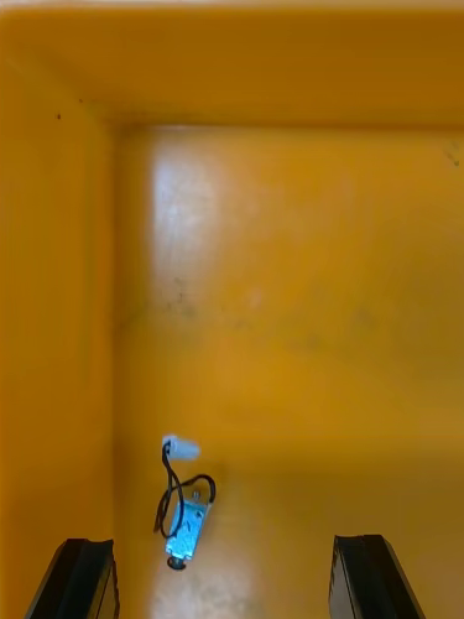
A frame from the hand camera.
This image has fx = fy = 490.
Q: How far back from the lens is the spot at pixel (x=251, y=300) in mm? Leave out the unit.
A: 161
Q: farther from camera: the spot at pixel (x=51, y=450) than the spot at pixel (x=298, y=505)? (Y/N)
A: N
Q: Estimate how far the spot at pixel (x=51, y=450) lies from the spot at pixel (x=287, y=284) in the physical scene. Answer in mm. Leave out the unit.
A: 87
Q: Distance between the spot at pixel (x=439, y=150) and the spot at pixel (x=298, y=505) please
Answer in mm. Leave out the unit.
A: 125
